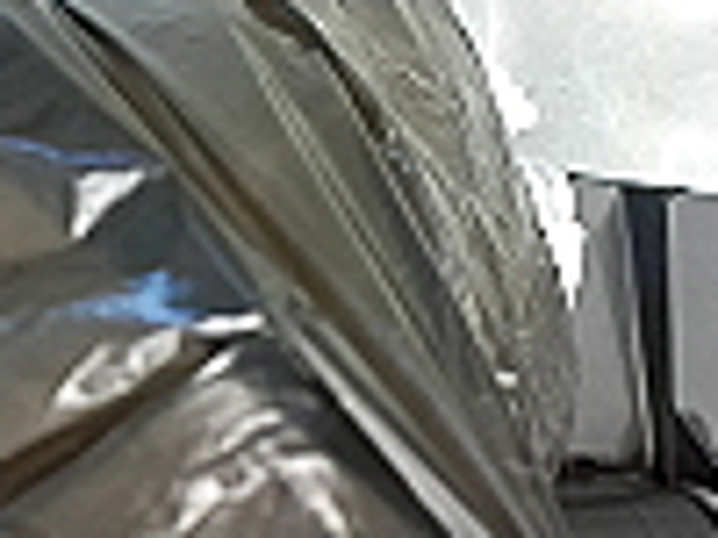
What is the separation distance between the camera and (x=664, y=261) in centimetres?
53.3

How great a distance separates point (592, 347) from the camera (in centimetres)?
53.6

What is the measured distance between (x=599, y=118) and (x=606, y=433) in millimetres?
494

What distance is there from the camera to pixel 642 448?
524mm

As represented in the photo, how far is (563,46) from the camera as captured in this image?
0.855 meters

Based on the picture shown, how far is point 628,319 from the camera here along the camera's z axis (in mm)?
544

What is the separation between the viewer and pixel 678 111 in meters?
0.884

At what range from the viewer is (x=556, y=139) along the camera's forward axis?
2.828 ft

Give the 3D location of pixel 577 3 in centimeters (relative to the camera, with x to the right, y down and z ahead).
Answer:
(29.1, -35.2, 85.5)

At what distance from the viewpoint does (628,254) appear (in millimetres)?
552

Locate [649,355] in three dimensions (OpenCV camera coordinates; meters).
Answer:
(0.245, 0.073, 0.531)

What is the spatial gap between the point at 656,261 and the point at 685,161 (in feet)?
1.426

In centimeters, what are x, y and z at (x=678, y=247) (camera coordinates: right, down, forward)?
(27.1, -1.8, 53.6)

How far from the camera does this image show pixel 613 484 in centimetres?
47.1

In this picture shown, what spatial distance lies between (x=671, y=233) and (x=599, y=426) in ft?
0.574
